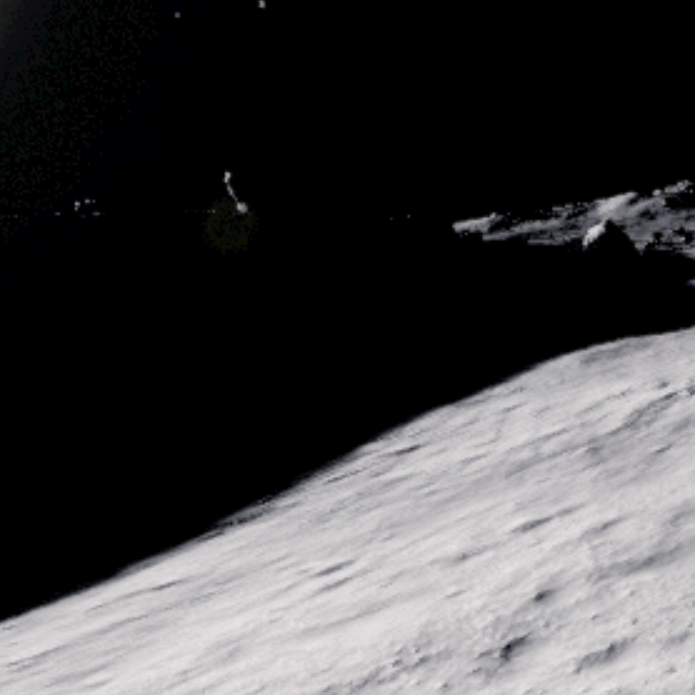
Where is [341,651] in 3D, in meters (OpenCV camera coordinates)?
(-0.06, 3.60, 9.60)

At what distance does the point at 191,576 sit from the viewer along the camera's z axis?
16.0 meters

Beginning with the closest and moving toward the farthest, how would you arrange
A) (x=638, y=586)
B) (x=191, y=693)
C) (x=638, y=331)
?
(x=638, y=586) < (x=191, y=693) < (x=638, y=331)

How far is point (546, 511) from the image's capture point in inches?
514

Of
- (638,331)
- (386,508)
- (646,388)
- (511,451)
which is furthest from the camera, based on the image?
(638,331)

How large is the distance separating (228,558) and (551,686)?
413 inches

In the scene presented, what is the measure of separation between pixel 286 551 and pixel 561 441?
6668 mm

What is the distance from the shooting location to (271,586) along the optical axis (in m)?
13.8

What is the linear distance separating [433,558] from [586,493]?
2931 mm

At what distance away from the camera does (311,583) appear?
1315cm

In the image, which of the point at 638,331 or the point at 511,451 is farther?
the point at 638,331

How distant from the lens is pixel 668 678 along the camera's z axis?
6.54 m

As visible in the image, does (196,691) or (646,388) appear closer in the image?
(196,691)

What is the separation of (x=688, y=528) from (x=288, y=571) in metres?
7.12

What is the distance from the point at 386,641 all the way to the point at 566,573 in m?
2.35

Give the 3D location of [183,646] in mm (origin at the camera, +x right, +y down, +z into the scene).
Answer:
(-2365, 4348, 11830)

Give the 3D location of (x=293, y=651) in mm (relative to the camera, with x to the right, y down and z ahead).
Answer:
(-660, 3797, 10130)

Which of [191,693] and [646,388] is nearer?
[191,693]

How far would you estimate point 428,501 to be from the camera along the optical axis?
1636cm

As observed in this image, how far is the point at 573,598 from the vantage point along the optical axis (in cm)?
896

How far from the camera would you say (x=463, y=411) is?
2534 cm

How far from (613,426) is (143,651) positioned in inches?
437

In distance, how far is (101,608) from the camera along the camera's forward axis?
15.4 meters
